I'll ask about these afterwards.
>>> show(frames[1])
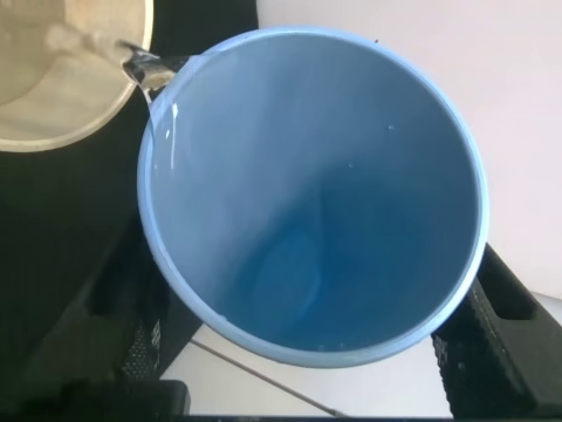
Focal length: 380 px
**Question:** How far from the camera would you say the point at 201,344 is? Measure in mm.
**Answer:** 372

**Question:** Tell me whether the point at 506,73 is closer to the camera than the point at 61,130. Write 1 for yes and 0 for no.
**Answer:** 0

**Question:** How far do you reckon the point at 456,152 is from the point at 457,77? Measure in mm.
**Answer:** 285

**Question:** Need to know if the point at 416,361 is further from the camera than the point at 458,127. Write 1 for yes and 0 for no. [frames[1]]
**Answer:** 1

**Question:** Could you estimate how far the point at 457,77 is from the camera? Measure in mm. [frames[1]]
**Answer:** 331

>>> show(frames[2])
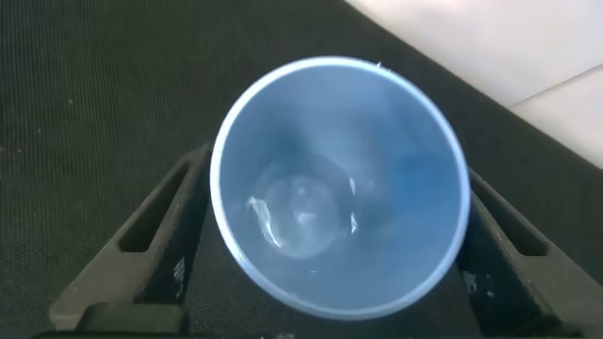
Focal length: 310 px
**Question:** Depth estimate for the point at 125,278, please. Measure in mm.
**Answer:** 72

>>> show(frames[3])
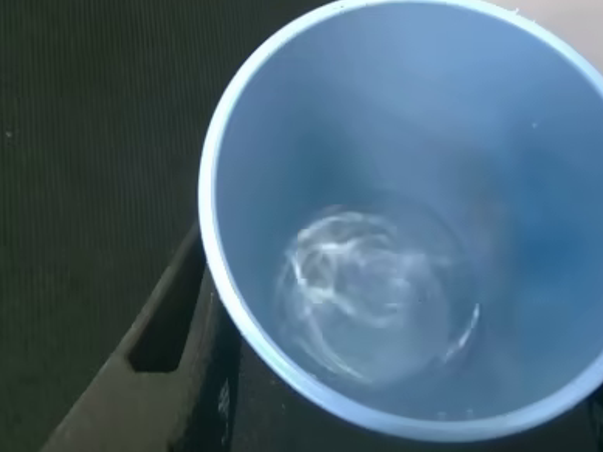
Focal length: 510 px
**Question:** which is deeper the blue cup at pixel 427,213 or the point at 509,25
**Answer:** blue cup at pixel 427,213

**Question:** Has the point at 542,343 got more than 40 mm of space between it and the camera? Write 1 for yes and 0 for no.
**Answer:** 1

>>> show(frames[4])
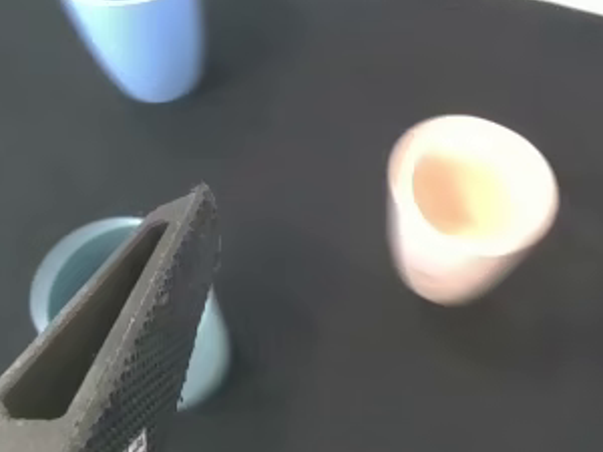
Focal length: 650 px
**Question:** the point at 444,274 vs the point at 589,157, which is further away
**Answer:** point at 589,157

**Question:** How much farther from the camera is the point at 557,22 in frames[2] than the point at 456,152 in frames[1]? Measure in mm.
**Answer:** 121

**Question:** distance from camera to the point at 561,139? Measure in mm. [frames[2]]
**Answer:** 274

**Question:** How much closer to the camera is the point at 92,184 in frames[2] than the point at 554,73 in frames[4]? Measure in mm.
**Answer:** 329

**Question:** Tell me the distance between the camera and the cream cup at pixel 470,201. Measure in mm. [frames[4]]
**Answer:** 376

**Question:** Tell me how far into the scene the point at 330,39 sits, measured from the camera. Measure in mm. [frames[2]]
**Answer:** 218

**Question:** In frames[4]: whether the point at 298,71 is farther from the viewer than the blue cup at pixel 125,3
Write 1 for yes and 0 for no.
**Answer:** 1

